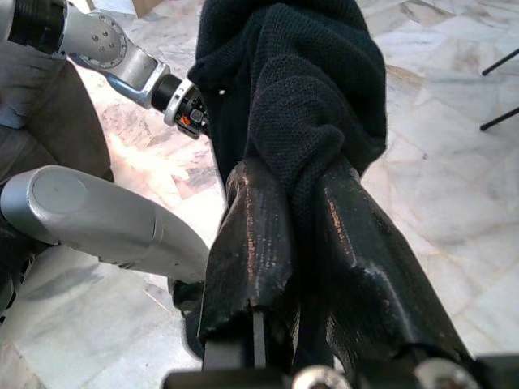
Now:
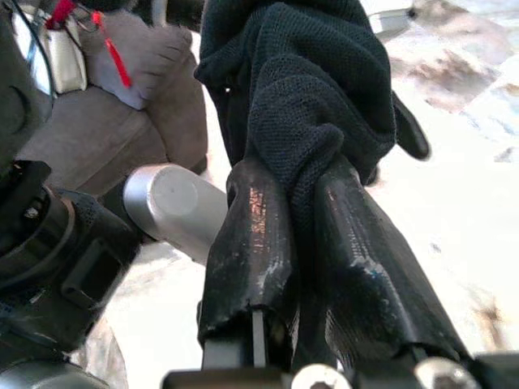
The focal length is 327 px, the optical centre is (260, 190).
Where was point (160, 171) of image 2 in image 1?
[38, 172]
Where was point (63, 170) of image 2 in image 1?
out of view
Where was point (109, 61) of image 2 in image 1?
out of view
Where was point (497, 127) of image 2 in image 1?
hidden
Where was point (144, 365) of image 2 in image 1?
out of view
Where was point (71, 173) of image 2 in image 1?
out of view
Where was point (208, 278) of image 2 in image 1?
on the gripper
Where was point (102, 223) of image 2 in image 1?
out of view
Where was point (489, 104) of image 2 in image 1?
hidden
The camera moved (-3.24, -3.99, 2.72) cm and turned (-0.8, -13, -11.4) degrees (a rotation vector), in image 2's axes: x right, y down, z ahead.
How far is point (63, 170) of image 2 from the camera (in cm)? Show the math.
Same point in image 1: out of view, so can't triangulate
Depth by eye ≈ 74.0 cm
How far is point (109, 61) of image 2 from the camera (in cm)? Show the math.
Same point in image 1: out of view, so can't triangulate
Depth by eye ≈ 78.1 cm
